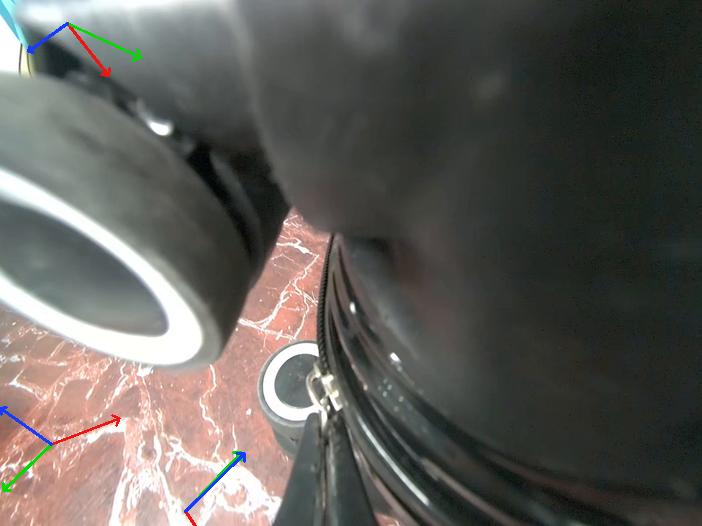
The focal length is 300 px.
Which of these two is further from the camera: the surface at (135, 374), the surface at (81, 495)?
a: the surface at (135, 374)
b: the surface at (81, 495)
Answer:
a
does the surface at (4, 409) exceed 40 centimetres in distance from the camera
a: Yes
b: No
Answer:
b
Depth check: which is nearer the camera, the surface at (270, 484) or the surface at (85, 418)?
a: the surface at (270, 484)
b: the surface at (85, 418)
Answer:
a
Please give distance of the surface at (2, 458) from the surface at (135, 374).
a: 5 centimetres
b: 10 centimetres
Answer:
b
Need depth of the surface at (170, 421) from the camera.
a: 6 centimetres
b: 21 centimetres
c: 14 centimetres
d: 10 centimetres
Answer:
b
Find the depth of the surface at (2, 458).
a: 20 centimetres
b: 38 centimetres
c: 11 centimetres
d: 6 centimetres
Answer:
a
